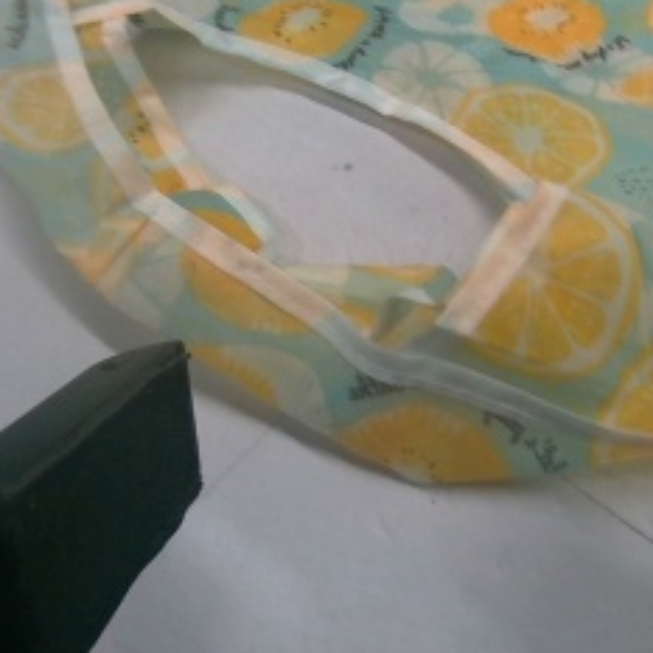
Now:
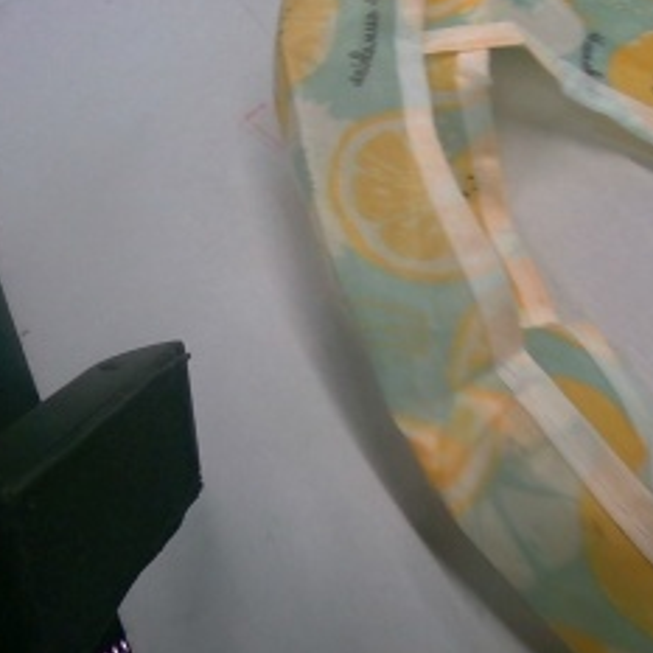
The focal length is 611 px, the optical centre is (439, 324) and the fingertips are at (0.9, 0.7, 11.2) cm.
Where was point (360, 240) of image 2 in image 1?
[14, 137]
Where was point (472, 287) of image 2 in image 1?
[100, 149]
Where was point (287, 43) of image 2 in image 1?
out of view
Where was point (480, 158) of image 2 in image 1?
[143, 98]
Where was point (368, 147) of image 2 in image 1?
[25, 85]
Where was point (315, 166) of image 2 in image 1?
out of view
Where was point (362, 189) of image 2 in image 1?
[19, 109]
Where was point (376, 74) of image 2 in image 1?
[32, 41]
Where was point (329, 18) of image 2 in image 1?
out of view
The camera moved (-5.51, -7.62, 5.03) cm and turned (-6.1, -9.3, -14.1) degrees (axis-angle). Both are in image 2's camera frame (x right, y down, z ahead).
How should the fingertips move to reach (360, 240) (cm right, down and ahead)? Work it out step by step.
In image 1: (14, 137)
Lens distortion: small
Without the rotation = (14, 137) rotated by (6.1, 9.3, 14.1) degrees = (193, 0)
Disparity in y = 0 − 240 = -240 px
Pixels from centre = 0 − 324 = -324 px
Depth = (focal length × move down − pixels from centre × move ahead) / disparity = (611 × (-7.62) − (-324) × 5.03) / (-240) = (-4655.82 − (-1629.72)) / (-240) = -3026.1 / (-240) = 12.6 cm
Right of the camera = (x − centre x) × depth / focal length = (360 − 439) × 12.6 / 611 = -1.6 cm
Down from the camera = (y − centre y) × depth / focal length = (240 − 324) × 12.6 / 611 = -1.7 cm
From the fingertips = (right, down, depth) − fingertips = (-1.6, -1.7, 12.6) − (0.9, 0.7, 11.2) = (-2.5, -2.4, 1.4) cm
Between the fingers? no
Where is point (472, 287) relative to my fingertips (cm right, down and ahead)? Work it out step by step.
In image 1: (100, 149)
Lens distortion: small
Without the rotation = (100, 149) rotated by (6.1, 9.3, 14.1) degrees = (266, 26)
Disparity in y = 26 − 287 = -261 px
Pixels from centre = 26 − 324 = -298 px
Depth = (focal length × move down − pixels from centre × move ahead) / disparity = (611 × (-7.62) − (-298) × 5.03) / (-261) = (-4655.82 − (-1498.94)) / (-261) = -3156.88 / (-261) = 12.1 cm
Right of the camera = (x − centre x) × depth / focal length = (472 − 439) × 12.1 / 611 = 0.7 cm
Down from the camera = (y − centre y) × depth / focal length = (287 − 324) × 12.1 / 611 = -0.7 cm
From the fingertips = (right, down, depth) − fingertips = (0.7, -0.7, 12.1) − (0.9, 0.7, 11.2) = (-0.2, -1.4, 0.9) cm
Between the fingers? maybe
